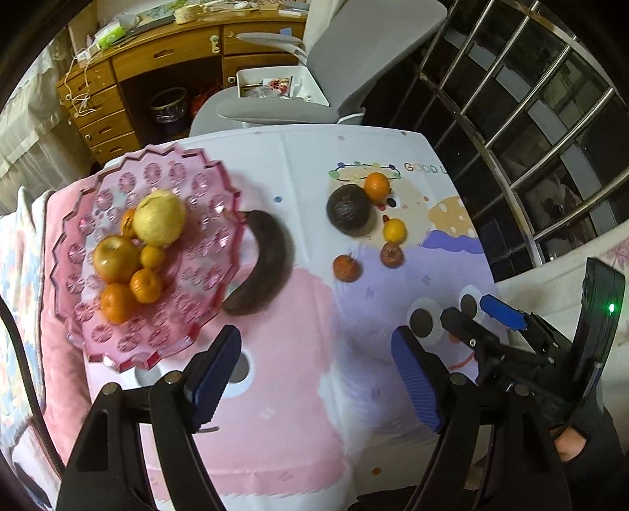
<question>Should a centred tool travel away from or towards the left side of the frame to grab the faceted pink plate at pixel (197,272)?</question>
<answer>towards</answer>
<question>To approach the faceted pink plate at pixel (197,272), should a gripper at the image's centre head left or right in the picture?</question>
<answer>left</answer>
